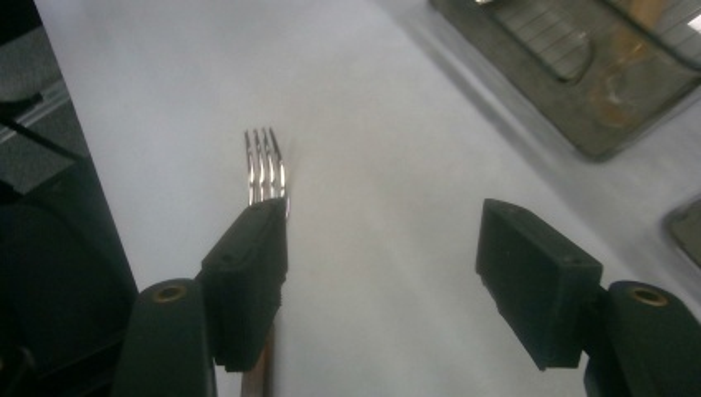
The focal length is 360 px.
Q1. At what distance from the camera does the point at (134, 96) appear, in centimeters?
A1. 25.3 cm

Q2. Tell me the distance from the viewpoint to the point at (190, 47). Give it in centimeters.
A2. 25.9 cm

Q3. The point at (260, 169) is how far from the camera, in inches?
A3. 8.6 in

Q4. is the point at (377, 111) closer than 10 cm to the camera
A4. no

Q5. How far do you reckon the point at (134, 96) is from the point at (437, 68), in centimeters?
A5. 20.9 cm

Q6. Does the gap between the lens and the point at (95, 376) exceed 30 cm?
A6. no

